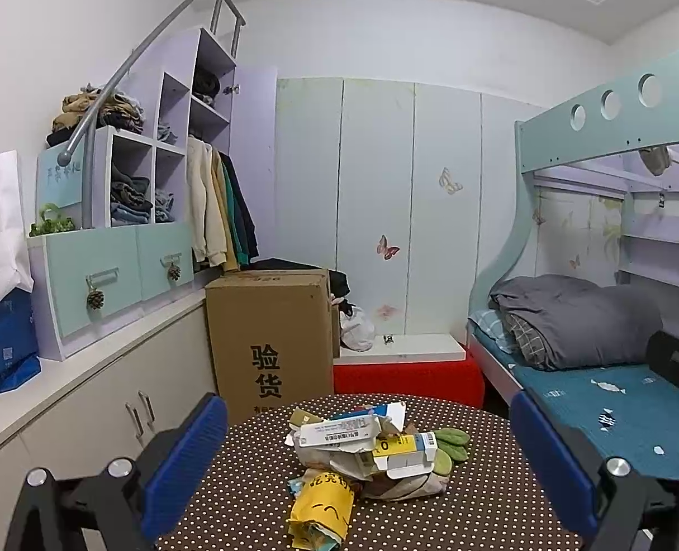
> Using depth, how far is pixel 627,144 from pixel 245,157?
roughly 176.2 cm
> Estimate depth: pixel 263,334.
The depth is 121.6 cm.
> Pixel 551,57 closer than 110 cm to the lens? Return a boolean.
false
